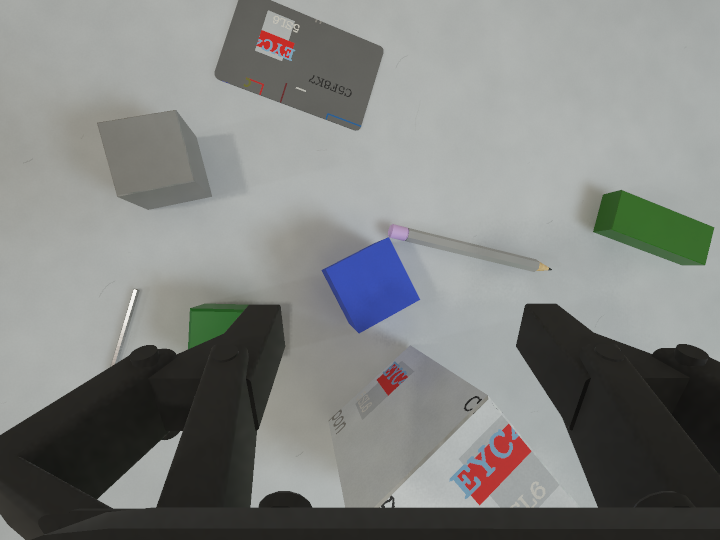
As the crow flies, the block at (x=371, y=285) to the card at (x=299, y=62) is 137 millimeters.
As the crow flies, the box at (x=435, y=445) to the pencil at (x=465, y=248) is 122 millimeters.
As the crow flies, the spot at (x=40, y=281) to the cube at (x=154, y=160) is 92 millimeters.
As the crow flies, the spot at (x=143, y=334) to the spot at (x=30, y=167) is 102 millimeters.
As the crow flies, the spot at (x=526, y=489) to the spot at (x=475, y=430) is 30 millimeters.
As the crow flies, the spot at (x=647, y=298) to the spot at (x=607, y=6) is 201 millimeters.
The photo places the card at (x=299, y=62) at a depth of 203 millimeters.
In this photo, of the spot at (x=607, y=6) and the block at (x=371, y=285), the one closer to the camera is the block at (x=371, y=285).
